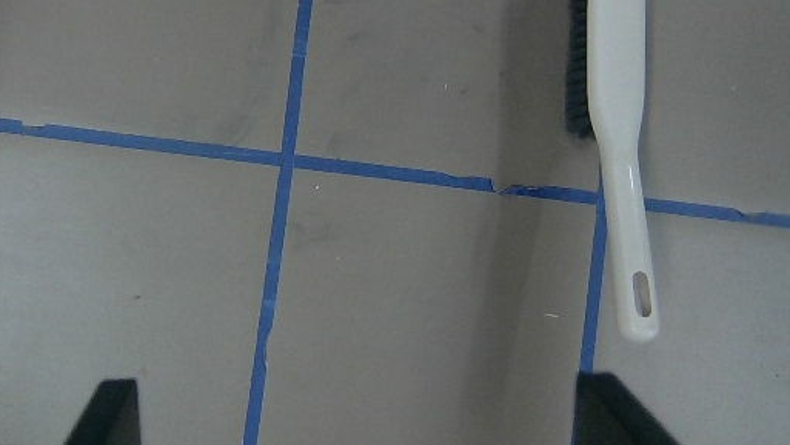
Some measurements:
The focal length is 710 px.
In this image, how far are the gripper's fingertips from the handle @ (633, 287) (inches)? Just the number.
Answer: 14.3
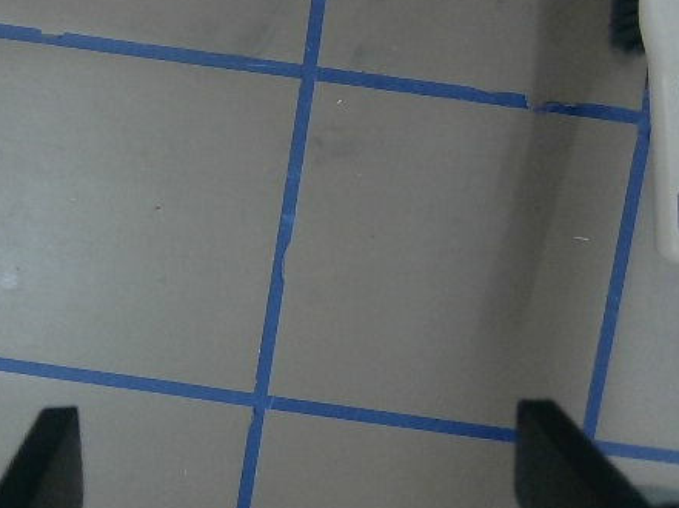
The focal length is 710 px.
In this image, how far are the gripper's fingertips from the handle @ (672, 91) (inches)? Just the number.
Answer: 15.4
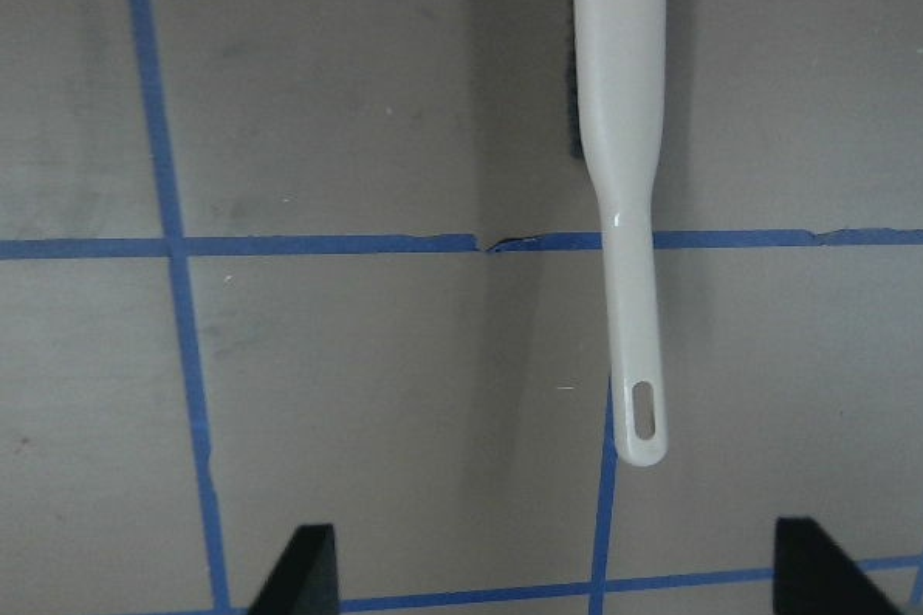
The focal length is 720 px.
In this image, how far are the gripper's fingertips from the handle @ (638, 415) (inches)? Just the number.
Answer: 7.5
